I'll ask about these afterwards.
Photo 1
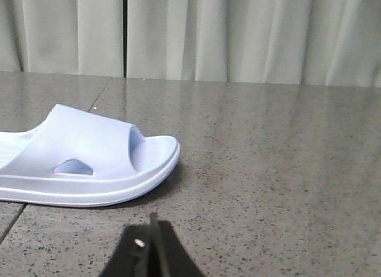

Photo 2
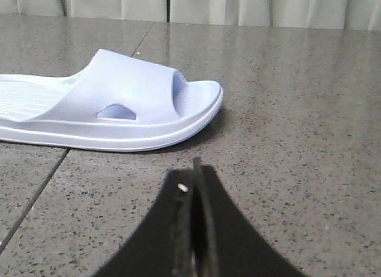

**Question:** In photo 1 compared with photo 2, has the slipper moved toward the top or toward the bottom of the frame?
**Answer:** toward the bottom

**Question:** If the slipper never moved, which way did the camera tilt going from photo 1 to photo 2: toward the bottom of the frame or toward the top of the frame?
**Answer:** toward the bottom of the frame

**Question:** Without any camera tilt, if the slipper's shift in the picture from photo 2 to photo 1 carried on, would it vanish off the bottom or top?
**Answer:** bottom

